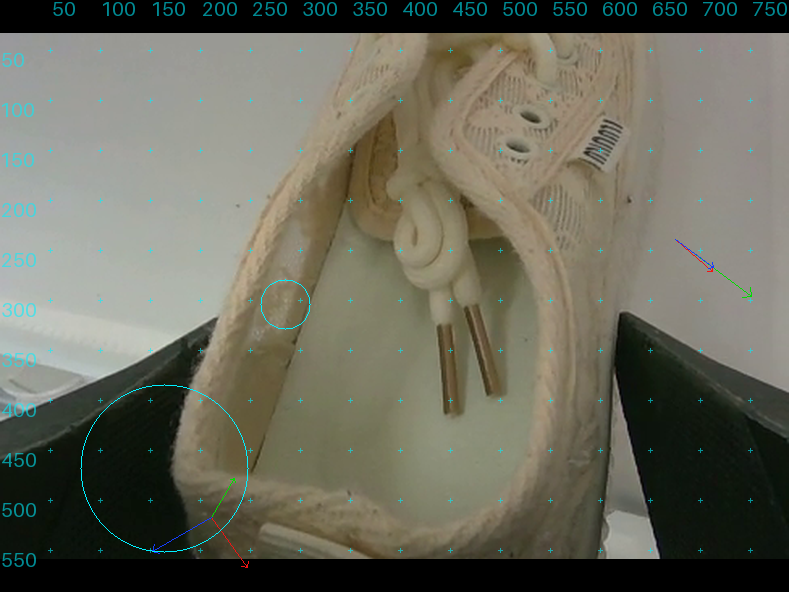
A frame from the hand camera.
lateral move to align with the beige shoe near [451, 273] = 0.6 cm right
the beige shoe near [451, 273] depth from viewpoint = 12.6 cm
